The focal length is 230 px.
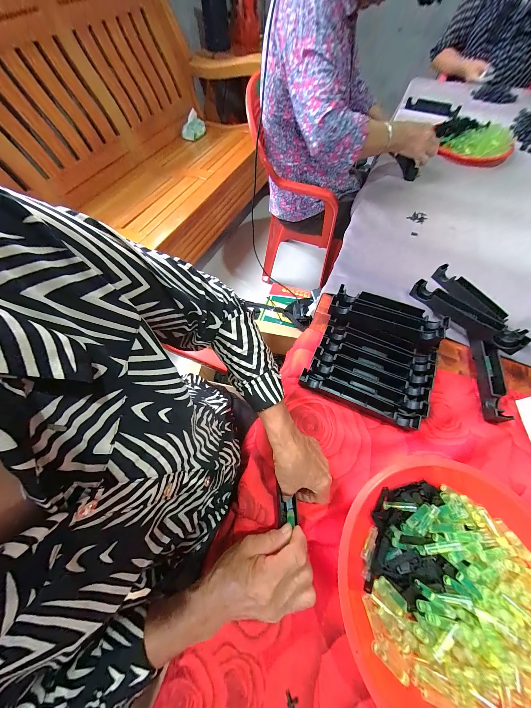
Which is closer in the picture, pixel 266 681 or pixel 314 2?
pixel 266 681

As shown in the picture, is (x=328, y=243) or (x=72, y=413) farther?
(x=328, y=243)

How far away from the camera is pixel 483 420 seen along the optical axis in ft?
1.214

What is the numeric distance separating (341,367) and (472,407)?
0.740 ft

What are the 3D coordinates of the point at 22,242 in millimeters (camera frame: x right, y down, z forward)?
(-152, -70, 141)

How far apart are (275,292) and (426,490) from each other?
911 millimetres

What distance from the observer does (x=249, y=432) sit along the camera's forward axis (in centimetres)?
44.7

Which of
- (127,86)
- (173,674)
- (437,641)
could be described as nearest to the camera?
(437,641)

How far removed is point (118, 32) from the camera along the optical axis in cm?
112.8

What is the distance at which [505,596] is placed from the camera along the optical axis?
248mm

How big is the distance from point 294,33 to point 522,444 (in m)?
0.966

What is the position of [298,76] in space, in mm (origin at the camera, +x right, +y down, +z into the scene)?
(77, -644, 523)

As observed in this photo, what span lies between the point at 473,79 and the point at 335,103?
111.4cm

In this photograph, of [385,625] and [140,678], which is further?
[385,625]

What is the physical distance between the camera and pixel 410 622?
0.846ft

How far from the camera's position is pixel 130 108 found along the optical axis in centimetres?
126.6

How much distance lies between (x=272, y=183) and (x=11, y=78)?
106.0 cm

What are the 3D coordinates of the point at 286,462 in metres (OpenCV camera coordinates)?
(0.025, 0.128, 0.265)

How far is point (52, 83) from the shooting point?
0.981 m

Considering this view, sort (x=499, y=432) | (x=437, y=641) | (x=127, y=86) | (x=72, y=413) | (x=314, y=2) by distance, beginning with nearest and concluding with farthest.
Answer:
(x=72, y=413), (x=437, y=641), (x=499, y=432), (x=314, y=2), (x=127, y=86)

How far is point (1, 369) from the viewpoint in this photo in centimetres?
11.5

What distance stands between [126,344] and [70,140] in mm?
1444

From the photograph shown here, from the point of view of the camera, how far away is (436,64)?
1179mm
